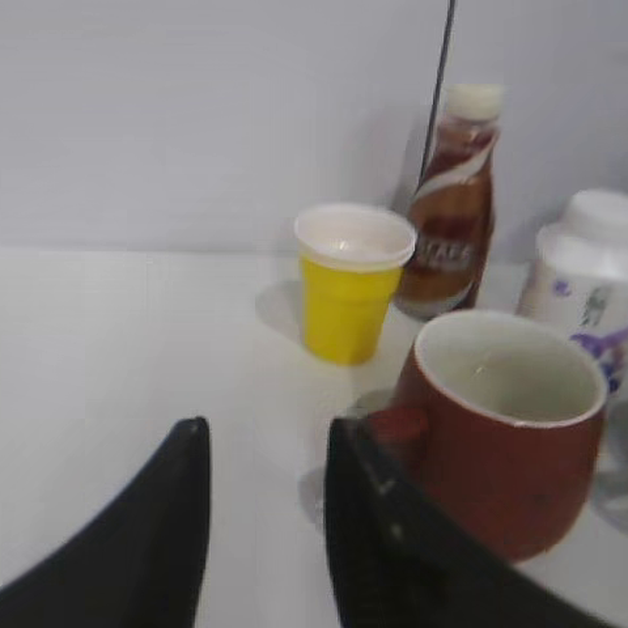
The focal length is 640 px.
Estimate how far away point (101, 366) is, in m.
0.388
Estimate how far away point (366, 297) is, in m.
0.367
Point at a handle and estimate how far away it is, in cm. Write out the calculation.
Position in the image: (399, 428)
Endpoints: (384, 410), (423, 449)
Apparent span = √((423 − 384)² + (449 − 410)²) = 55 px
Physical span ≈ 2.2 cm
Depth = focal length × physical span / apparent span = 640 × 2.2 / 55 = 25.6 cm
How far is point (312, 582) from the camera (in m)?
0.271
